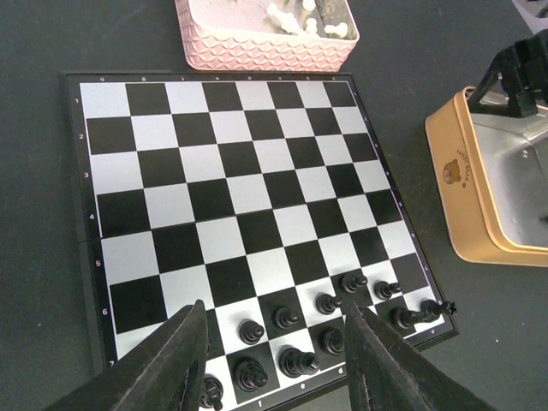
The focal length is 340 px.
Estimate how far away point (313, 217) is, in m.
0.285
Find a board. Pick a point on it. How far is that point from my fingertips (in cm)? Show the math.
Where the fingertips would meet: pixel (277, 323), depth ~ 9.6 cm
Board: pixel (235, 192), depth ~ 26.9 cm
Forward = object depth - fingertip depth = 26.9 - 9.6 = 17.3 cm
Right of the fingertips ~ -3.3 cm
Down from the fingertips ~ -4.5 cm
Straight-line distance = sqrt(forward**2 + right**2 + down**2) = sqrt(17.3**2 + (-3.3)**2 + (-4.5)**2) = 18.2 cm
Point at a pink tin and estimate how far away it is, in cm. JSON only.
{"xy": [229, 34], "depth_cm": 28.9}
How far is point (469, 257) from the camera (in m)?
0.334
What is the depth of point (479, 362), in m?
0.305
